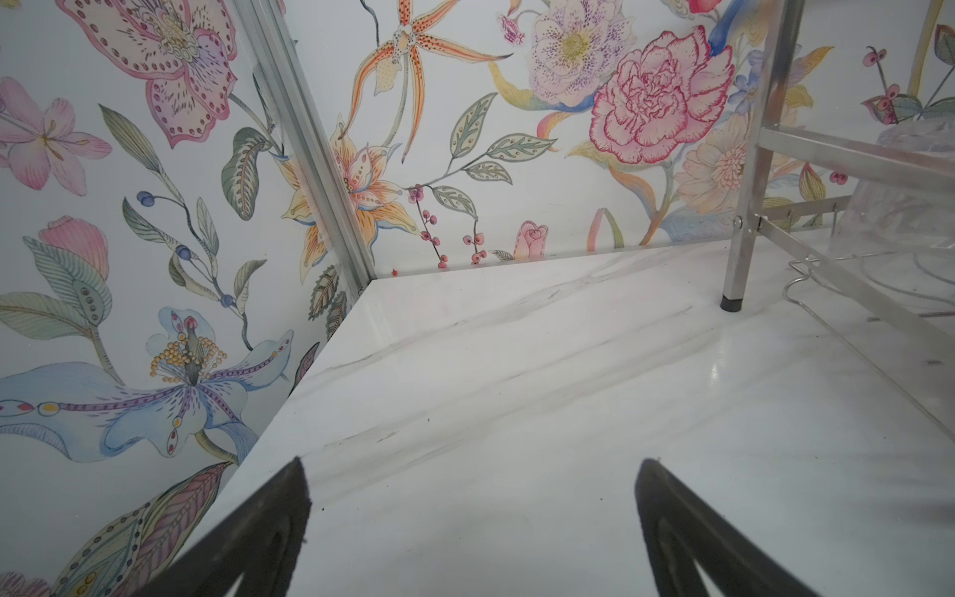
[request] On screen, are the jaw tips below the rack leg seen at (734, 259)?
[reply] Yes.
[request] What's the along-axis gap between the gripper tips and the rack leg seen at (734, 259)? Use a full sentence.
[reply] The axial distance from the jaws to the rack leg seen at (734, 259) is 8.3 inches.
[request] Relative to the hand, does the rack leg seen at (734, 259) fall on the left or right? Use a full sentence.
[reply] Compared with the jaws, the rack leg seen at (734, 259) is off to the right.
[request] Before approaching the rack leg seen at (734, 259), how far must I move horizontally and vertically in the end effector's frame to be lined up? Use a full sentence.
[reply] The alignment correction needed for the rack leg seen at (734, 259) in the gripper frame is 9.2 inches to the right and 0.9 inches down.
